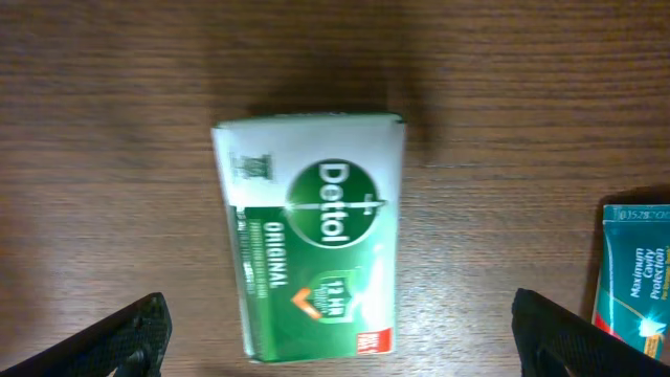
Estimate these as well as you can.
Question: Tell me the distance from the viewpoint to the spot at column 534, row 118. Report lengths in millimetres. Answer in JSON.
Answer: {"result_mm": 125}

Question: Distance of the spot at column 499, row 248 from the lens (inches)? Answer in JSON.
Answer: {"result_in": 6}

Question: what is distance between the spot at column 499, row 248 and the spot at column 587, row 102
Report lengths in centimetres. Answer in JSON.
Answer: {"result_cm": 6}

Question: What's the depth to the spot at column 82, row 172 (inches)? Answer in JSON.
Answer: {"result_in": 5}

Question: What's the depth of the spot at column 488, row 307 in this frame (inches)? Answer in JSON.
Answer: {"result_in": 6}

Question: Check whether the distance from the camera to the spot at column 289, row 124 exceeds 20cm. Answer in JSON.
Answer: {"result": false}

